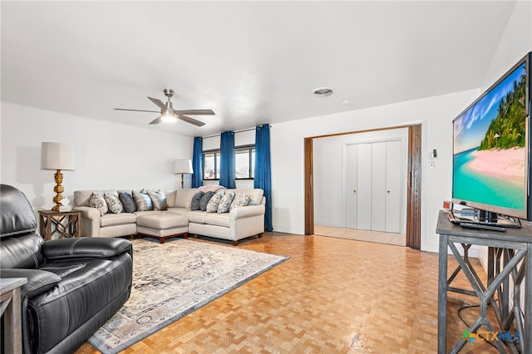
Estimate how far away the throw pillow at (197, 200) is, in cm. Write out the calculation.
Edge pixels: (199, 191), (194, 210)
True size ~ 42.9 cm
Apparent size = sqrt((199 - 194)**2 + (210 - 191)**2) = 20 px
Focal length ~ 250 px
Distance from the camera = focal length * true size / apparent size = 250 * 42.9 / 20 = 536.2 cm
